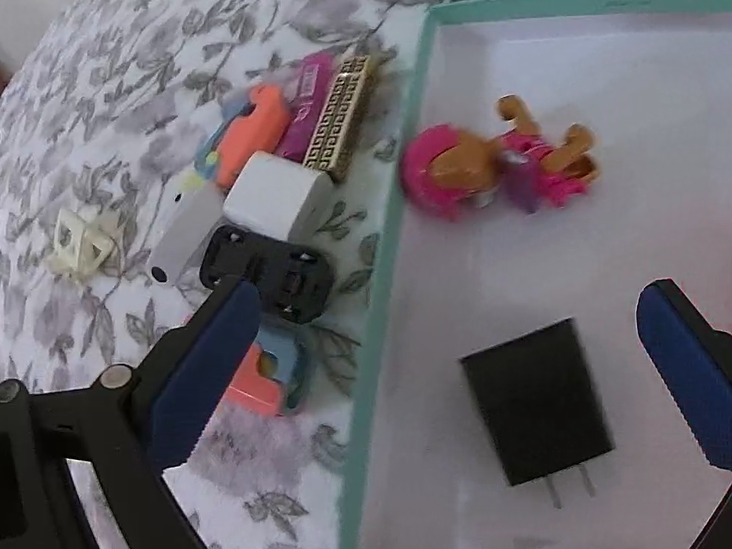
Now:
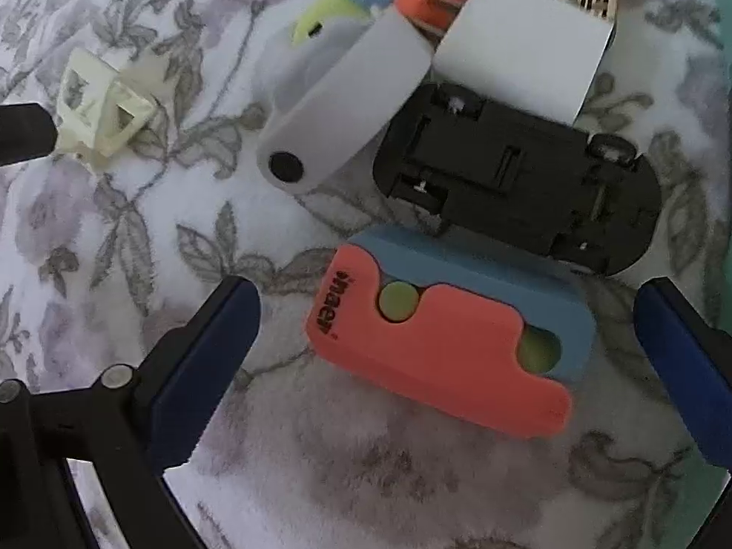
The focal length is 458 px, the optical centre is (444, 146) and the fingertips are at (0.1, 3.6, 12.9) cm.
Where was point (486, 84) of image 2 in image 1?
[248, 223]
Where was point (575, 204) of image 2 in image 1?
[283, 286]
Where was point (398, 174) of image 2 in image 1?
[208, 276]
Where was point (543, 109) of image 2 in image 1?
[275, 234]
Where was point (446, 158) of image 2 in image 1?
[226, 265]
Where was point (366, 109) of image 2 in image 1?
[186, 243]
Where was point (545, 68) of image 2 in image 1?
[277, 209]
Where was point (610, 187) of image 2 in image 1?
[302, 275]
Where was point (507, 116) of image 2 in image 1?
[256, 240]
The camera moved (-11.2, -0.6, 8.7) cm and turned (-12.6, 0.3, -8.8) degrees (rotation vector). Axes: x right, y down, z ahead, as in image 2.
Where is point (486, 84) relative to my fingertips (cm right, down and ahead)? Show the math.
Same point in image 1: (248, 223)
Lens distortion: too large to triangulate
Depth by eye ≈ 12.4 cm
Right of the camera = (x - centre x) × depth / focal length = (486 - 444) × 12.4 / 458 = 1.1 cm
Down from the camera = (y - centre y) × depth / focal length = (84 - 146) × 12.4 / 458 = -1.7 cm
From the fingertips = (right, down, depth) - fingertips = (1.1, -1.7, 12.4) - (0.1, 3.6, 12.9) = (1.0, -5.3, -0.5) cm
Between the fingers? no
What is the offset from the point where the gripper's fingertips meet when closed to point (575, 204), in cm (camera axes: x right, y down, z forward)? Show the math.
Same point in image 1: (283, 286)
Lens distortion: too large to triangulate
Depth by eye ≈ 11.1 cm
Right of the camera ≈ 3.3 cm
Down from the camera ≈ 1.5 cm
From the fingertips = (right, down, depth) - fingertips = (3.3, 1.5, 11.1) - (0.1, 3.6, 12.9) = (3.2, -2.1, -1.8) cm
Between the fingers? no
